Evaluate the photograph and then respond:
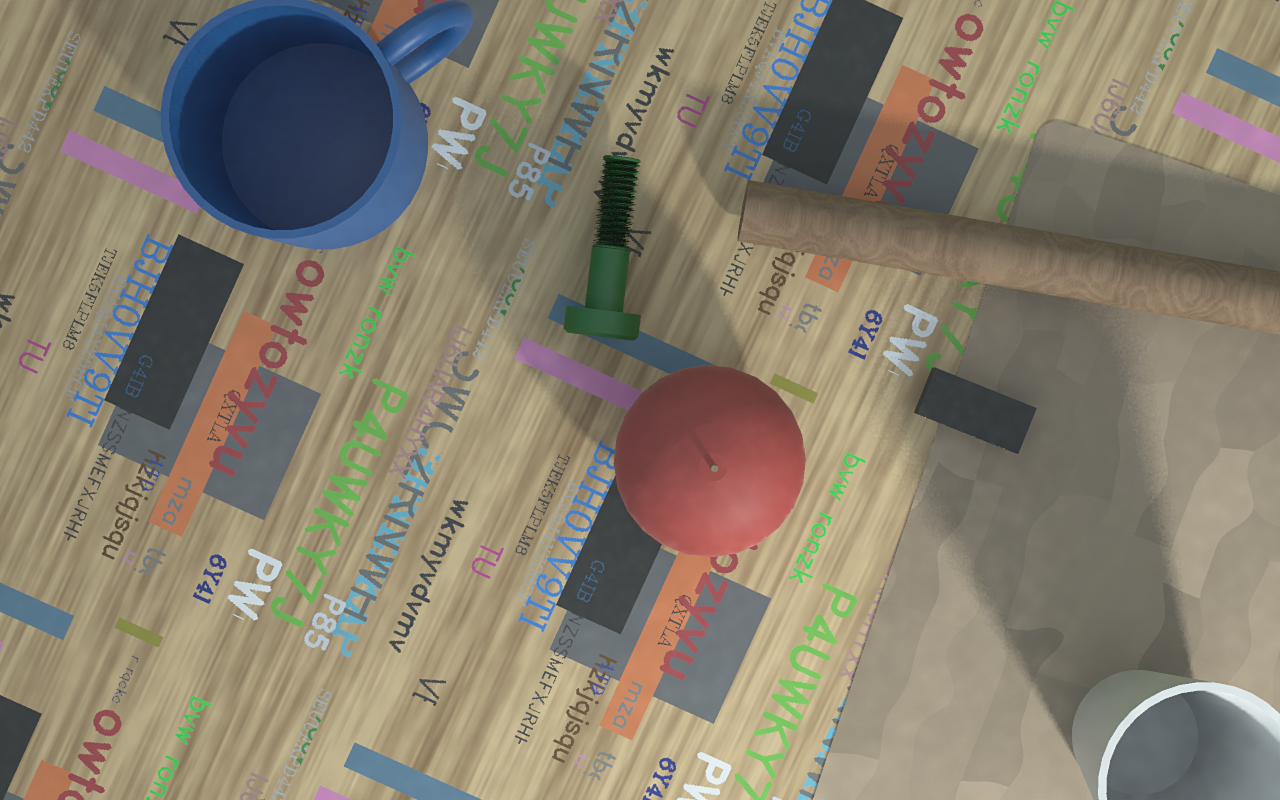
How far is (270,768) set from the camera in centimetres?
81.4

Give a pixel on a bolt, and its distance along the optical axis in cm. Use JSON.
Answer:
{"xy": [609, 259], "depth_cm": 78.5}

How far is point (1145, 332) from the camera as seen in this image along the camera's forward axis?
0.810 meters

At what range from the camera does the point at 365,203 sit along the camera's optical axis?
0.709 meters

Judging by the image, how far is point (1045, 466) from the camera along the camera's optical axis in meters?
0.812

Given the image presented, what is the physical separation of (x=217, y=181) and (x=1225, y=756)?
1.509ft

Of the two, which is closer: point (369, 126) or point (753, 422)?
point (753, 422)

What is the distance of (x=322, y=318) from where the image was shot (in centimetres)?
80.8

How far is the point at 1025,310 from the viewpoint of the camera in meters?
0.809

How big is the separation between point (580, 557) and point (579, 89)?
192 millimetres

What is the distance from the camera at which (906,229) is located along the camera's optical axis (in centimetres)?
78.2

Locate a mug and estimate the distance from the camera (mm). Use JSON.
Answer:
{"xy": [304, 118], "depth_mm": 801}

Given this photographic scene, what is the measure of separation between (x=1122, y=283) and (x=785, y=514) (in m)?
0.164

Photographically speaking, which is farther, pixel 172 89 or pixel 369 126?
pixel 369 126

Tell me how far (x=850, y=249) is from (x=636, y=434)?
117 mm

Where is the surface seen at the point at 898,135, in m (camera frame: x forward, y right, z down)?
(0.807, 0.106, -0.108)

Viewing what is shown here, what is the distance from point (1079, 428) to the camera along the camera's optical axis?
81.1 centimetres

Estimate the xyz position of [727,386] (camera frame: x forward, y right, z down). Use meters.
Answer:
(0.753, 0.033, -0.005)
